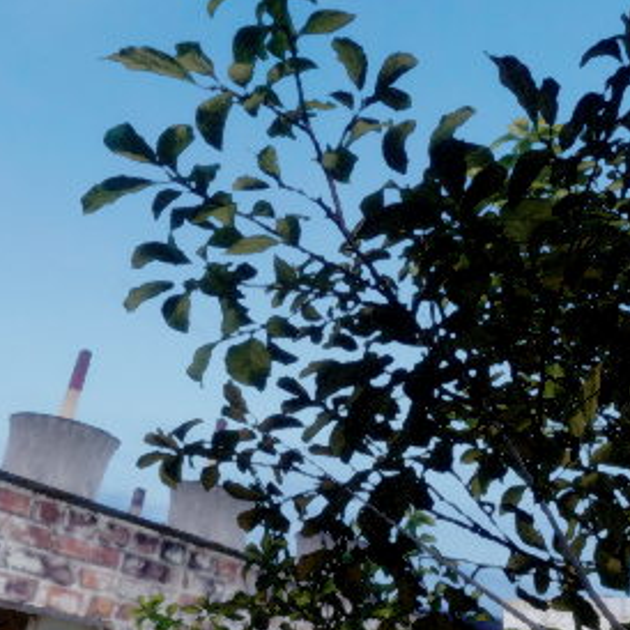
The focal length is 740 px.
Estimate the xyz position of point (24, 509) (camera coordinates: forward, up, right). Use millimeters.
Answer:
(5099, -1353, -2050)

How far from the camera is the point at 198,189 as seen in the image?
196cm

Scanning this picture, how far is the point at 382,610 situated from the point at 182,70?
11.8 feet

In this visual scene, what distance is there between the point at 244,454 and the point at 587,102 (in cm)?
156

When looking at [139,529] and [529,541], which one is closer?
[529,541]

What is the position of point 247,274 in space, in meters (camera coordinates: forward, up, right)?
(2.14, 0.12, -0.20)

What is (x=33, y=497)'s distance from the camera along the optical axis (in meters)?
5.17

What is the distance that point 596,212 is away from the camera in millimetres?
3017

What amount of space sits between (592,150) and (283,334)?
1018mm

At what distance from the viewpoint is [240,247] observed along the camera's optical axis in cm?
208

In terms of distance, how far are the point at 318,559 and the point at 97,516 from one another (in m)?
3.84

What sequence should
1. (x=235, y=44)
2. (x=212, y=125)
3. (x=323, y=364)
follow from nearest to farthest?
(x=235, y=44), (x=212, y=125), (x=323, y=364)

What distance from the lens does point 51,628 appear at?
25.2 ft

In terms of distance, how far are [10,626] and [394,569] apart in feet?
24.6

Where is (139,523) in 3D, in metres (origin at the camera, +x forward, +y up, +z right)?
(5.71, -1.61, -1.38)

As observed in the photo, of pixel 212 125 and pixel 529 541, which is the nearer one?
pixel 212 125

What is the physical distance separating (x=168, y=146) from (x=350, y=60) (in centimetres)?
51

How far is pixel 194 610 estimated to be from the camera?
462 cm

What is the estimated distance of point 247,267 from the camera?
213cm

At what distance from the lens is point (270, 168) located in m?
1.93

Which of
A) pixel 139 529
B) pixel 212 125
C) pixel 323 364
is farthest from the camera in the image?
pixel 139 529

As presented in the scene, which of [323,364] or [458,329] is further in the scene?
[323,364]

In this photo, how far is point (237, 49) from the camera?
173 cm
